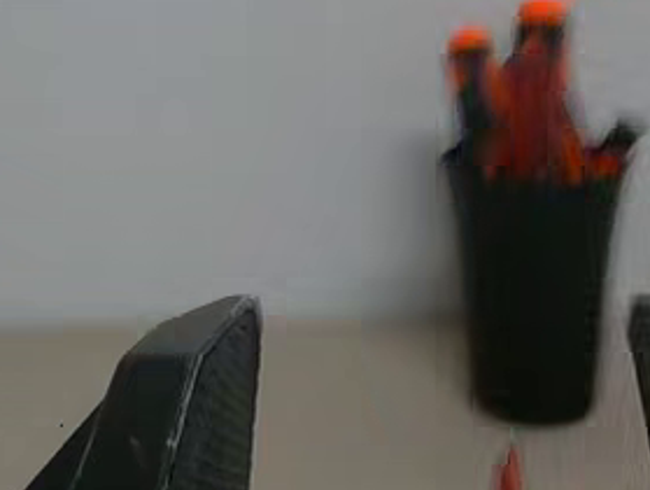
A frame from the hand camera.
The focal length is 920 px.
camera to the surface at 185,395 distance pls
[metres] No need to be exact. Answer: 0.07 metres
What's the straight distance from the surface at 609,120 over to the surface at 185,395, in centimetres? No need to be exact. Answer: 45 centimetres
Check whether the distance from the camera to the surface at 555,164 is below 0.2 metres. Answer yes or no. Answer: no
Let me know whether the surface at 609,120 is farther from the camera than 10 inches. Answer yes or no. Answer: yes
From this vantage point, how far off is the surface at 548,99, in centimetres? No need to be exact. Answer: 38 centimetres
